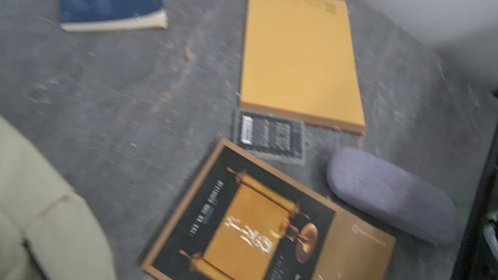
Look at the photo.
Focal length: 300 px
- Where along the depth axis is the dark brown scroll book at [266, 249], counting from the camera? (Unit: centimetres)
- Relative to the camera, the dark brown scroll book at [266, 249] sits at a depth of 29.9 centimetres.
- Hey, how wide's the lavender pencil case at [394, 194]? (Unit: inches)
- The breadth of the lavender pencil case at [394, 194] is about 2.4 inches.
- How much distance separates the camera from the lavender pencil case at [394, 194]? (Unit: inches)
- The z-distance from the camera to the lavender pencil case at [394, 194] is 13.2 inches.
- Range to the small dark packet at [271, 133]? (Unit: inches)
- From the viewpoint of this photo, the small dark packet at [271, 133] is 14.6 inches away.
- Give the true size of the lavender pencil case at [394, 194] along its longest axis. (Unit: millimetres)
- The maximum extent of the lavender pencil case at [394, 194] is roughly 166 millimetres.
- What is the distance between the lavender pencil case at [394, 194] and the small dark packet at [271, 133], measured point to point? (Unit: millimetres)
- The segment joining the lavender pencil case at [394, 194] and the small dark packet at [271, 133] has a length of 150 millimetres.
